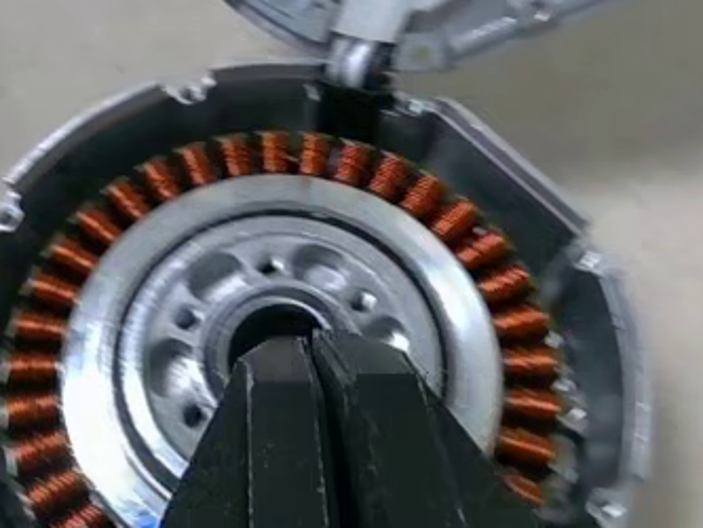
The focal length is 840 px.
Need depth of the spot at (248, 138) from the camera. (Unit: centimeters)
Approximately 12.8 centimeters
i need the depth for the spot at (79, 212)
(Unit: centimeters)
Approximately 12.0 centimeters
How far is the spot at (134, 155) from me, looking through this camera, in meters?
Approximately 0.124 meters
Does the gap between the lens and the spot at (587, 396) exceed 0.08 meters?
Yes
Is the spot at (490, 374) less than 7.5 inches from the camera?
Yes
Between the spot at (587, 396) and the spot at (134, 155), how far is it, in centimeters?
Approximately 7.3 centimeters
